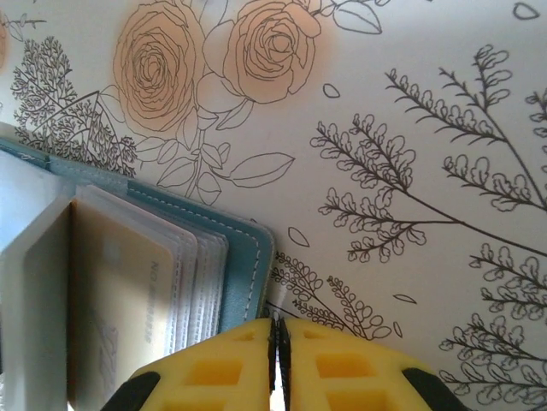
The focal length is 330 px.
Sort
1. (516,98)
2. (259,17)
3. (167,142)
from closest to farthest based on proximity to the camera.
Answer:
(516,98)
(259,17)
(167,142)

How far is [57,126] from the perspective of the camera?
0.133m

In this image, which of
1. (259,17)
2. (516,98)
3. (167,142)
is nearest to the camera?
(516,98)

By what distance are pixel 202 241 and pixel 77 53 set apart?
0.297 feet

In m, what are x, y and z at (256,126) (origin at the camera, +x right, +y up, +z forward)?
(-0.005, 0.021, 0.089)

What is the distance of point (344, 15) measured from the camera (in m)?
0.074

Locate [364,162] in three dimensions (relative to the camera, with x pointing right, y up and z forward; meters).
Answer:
(0.020, 0.010, 0.077)

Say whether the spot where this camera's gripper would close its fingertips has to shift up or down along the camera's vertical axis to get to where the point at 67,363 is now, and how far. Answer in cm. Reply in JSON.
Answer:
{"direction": "down", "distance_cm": 2.3}

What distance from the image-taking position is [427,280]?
0.073m

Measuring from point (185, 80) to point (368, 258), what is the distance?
7.2 centimetres

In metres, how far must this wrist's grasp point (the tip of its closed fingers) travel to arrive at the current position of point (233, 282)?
0.019

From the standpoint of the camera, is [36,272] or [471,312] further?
[36,272]

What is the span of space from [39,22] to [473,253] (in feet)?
0.550

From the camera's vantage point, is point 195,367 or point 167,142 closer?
point 195,367

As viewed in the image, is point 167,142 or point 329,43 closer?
point 329,43

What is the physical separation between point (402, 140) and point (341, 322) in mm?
47

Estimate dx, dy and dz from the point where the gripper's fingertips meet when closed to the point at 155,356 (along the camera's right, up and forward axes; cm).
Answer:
(-3.6, -0.8, 0.1)

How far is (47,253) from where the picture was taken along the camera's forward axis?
0.098 m

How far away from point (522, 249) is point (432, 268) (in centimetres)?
1.7

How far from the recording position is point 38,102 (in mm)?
138

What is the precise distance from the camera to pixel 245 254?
9.0cm

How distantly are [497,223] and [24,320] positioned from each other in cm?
11.7

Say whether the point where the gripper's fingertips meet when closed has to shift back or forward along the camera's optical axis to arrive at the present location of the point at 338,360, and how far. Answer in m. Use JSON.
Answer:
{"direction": "back", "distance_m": 0.023}

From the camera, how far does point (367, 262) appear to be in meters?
0.080

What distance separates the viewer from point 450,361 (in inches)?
2.89

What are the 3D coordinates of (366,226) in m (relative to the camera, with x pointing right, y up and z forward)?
(0.021, -0.005, 0.079)

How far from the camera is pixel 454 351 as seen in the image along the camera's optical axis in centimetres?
7.3
